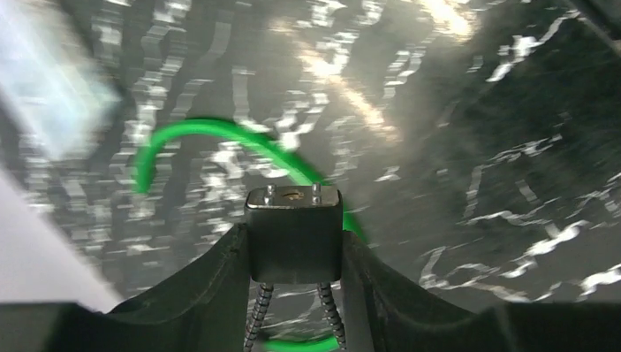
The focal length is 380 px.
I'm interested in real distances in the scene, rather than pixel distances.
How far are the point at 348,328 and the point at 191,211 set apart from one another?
32.6 cm

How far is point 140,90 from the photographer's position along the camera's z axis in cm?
35.6

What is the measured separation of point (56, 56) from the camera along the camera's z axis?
352 millimetres

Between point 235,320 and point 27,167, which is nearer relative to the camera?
point 235,320

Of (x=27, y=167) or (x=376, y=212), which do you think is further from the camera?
(x=27, y=167)

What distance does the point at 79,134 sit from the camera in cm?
39.1

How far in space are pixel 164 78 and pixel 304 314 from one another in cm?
26.0

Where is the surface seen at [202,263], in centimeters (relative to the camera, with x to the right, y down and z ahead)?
(-2.9, 2.3, 10.1)

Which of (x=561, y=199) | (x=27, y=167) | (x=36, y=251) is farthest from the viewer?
(x=36, y=251)

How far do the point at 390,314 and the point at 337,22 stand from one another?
20.2 centimetres

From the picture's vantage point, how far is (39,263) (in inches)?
25.02

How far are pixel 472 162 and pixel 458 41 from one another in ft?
0.227

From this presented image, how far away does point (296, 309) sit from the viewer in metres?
0.386

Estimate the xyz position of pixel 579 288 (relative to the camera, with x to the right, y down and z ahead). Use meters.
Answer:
(0.161, 0.067, 0.228)

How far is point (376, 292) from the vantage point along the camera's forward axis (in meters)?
0.083

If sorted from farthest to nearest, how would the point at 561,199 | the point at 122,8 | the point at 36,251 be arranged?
the point at 36,251, the point at 122,8, the point at 561,199

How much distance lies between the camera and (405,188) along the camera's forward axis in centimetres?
25.9

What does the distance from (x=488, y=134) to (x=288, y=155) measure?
0.143 metres

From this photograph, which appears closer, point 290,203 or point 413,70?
point 290,203

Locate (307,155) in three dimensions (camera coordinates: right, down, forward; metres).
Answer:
(-0.002, -0.015, 0.289)

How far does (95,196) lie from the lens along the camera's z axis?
508 mm

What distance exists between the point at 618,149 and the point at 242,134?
23.9cm

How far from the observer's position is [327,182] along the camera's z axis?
29.1 centimetres
